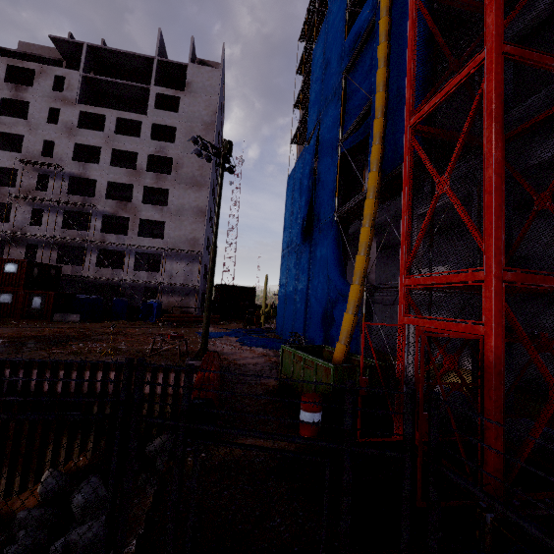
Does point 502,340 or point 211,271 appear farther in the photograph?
point 211,271

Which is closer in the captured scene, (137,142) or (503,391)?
(503,391)

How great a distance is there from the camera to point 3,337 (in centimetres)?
1980

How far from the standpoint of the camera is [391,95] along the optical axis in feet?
36.4

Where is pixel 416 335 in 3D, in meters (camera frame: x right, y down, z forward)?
(3.25, 1.35, 7.17)

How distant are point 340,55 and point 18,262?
1195 inches

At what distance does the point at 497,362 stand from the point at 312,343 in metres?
13.9

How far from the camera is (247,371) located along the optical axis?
1434 centimetres

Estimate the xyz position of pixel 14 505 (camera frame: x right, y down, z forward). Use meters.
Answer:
(-10.10, 8.80, 12.86)

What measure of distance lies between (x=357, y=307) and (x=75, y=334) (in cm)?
2118

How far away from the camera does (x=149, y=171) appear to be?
135 feet

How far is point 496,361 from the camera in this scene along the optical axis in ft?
15.6

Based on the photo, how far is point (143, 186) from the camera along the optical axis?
3795cm

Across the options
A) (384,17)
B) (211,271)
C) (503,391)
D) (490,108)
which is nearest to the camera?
(503,391)

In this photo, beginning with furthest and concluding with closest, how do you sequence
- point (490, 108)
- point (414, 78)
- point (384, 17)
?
point (384, 17) → point (414, 78) → point (490, 108)

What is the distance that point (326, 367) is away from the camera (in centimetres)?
859

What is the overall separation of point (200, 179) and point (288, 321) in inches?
909

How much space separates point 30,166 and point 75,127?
6578 millimetres

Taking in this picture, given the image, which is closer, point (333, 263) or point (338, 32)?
point (333, 263)

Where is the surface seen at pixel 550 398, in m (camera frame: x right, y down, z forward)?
(4.46, 1.97, 5.00)

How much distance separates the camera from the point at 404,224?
297 inches

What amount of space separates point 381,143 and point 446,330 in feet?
23.8

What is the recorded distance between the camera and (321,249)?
1816 cm
